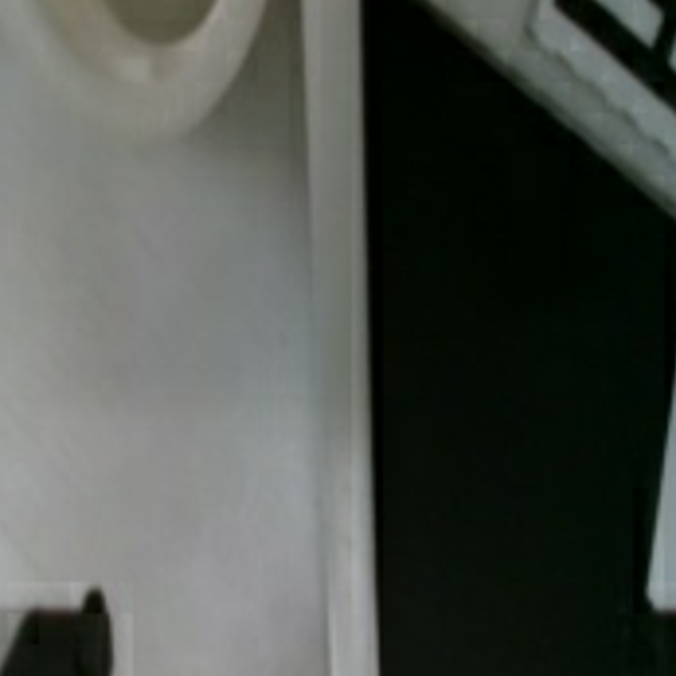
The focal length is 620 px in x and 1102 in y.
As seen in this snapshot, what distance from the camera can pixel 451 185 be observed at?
0.100 meters

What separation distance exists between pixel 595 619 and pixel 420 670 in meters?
0.033

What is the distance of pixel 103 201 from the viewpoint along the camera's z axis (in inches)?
3.83

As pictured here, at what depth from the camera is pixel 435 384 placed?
0.348 feet

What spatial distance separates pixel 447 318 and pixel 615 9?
0.041 meters

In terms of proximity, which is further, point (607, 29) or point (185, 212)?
point (185, 212)

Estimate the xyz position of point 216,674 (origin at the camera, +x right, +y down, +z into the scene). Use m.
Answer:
(-0.022, 0.035, 0.114)

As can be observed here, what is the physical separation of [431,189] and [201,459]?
4.7 centimetres

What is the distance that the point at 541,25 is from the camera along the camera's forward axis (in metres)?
0.070

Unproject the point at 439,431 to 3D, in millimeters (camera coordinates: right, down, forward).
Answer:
(18, 9, 108)

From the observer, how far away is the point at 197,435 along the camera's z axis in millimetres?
105

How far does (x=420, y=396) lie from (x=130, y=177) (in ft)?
0.170

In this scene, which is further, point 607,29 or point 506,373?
point 506,373

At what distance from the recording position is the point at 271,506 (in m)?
0.108

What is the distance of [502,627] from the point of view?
4.54 inches

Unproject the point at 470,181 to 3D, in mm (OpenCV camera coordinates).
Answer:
(22, -14, 100)

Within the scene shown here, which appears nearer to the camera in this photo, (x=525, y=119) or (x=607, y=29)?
(x=607, y=29)

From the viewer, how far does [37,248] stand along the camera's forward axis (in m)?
0.098

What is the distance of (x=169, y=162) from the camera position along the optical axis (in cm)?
9.7

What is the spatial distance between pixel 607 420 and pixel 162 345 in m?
0.077

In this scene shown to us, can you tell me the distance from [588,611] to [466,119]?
57mm
